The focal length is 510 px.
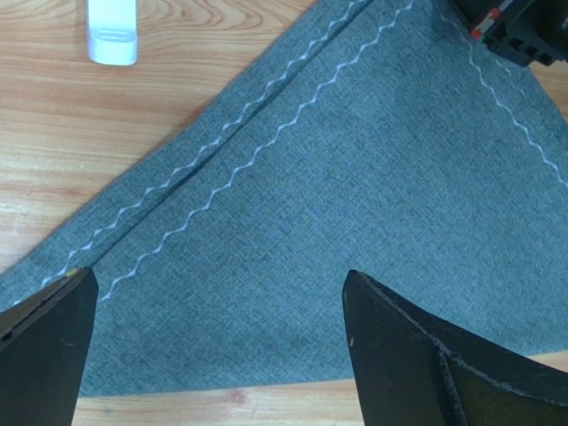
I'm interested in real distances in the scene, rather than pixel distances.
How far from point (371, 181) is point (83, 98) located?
217 mm

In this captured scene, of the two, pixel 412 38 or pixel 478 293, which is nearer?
pixel 412 38

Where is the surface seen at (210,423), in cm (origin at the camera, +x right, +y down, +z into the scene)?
(-5.2, 14.8, 35.3)

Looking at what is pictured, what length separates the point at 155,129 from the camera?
335mm

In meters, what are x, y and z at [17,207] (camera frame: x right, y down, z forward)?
(-0.167, -0.004, 0.300)

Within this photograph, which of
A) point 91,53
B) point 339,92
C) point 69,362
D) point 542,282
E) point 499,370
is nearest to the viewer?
point 499,370

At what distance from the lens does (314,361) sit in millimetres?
384

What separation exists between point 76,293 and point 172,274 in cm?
21.8

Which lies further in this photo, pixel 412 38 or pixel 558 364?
pixel 558 364

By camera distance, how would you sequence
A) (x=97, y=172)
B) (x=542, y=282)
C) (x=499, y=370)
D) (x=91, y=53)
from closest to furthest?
(x=499, y=370)
(x=91, y=53)
(x=97, y=172)
(x=542, y=282)

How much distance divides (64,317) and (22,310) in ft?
0.04

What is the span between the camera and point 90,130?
318 mm

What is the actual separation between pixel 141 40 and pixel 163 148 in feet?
0.24

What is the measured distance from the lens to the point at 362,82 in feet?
1.29

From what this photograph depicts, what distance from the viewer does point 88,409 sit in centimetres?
32.0

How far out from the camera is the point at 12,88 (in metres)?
0.30

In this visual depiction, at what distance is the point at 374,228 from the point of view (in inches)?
15.83

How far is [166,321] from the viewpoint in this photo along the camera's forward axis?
33.7 cm

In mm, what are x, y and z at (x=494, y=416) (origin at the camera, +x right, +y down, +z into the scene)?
(27, 27, 70)

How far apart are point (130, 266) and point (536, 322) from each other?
0.35m

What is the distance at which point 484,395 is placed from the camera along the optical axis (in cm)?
7.3

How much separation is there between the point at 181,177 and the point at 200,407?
0.16 metres

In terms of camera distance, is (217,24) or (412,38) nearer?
(217,24)
